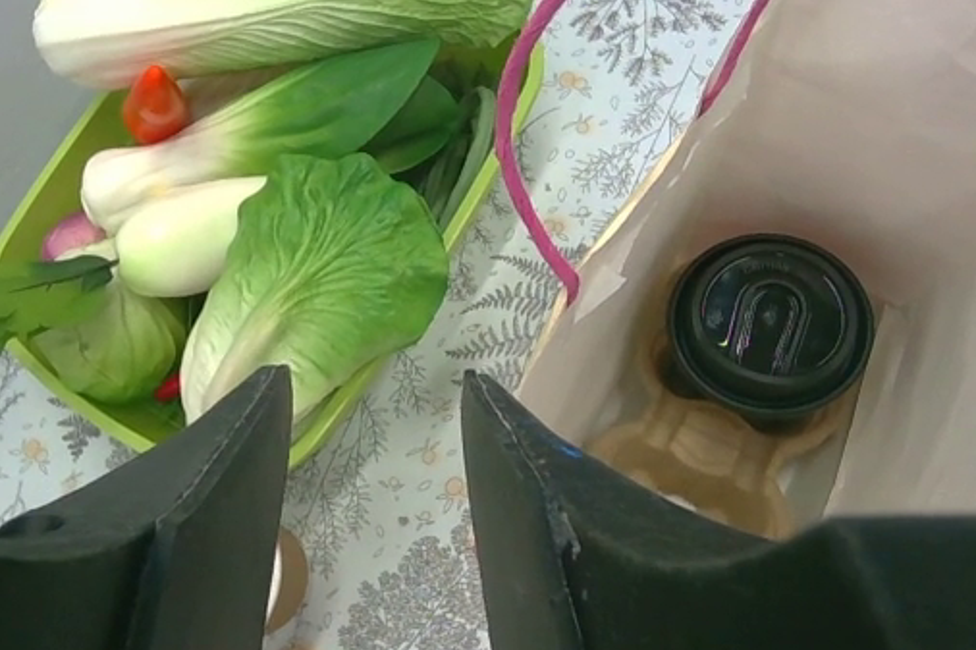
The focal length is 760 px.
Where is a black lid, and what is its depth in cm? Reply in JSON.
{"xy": [768, 313], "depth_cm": 34.9}
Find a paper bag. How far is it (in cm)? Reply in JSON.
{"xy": [853, 130], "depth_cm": 28.7}
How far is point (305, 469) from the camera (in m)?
0.484
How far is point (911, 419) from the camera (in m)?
0.335
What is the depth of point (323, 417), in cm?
40.9
